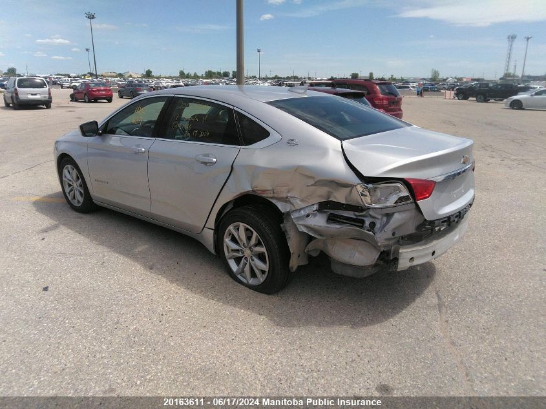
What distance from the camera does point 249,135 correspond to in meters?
3.42

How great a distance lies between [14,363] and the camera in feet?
8.52

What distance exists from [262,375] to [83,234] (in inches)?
123

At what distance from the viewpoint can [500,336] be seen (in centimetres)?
287

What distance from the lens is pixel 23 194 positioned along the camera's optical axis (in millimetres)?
6324

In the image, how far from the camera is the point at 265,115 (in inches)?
134

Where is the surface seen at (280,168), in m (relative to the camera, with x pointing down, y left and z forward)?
(-0.27, -0.05, 3.08)

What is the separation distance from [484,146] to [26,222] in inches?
421

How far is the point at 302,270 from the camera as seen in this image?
12.7 ft

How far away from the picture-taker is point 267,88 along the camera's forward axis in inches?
168

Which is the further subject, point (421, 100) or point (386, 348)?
point (421, 100)

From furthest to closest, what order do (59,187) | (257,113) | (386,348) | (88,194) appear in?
(59,187) > (88,194) > (257,113) > (386,348)

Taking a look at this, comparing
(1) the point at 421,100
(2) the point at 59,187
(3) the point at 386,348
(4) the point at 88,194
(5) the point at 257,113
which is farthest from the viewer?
(1) the point at 421,100

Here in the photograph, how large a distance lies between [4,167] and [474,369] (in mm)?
8860

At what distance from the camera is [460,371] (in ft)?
8.28

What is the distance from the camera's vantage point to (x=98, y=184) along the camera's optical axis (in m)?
4.87

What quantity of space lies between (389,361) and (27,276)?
319 cm

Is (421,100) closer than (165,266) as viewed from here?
No

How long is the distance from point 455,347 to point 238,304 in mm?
1611

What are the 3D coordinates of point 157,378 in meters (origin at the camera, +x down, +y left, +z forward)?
(1.06, 0.70, 2.47)

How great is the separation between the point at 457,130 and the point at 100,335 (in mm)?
14213

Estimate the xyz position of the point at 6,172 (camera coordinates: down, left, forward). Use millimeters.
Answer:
(-597, 5017, 7699)

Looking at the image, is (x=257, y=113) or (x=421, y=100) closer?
(x=257, y=113)
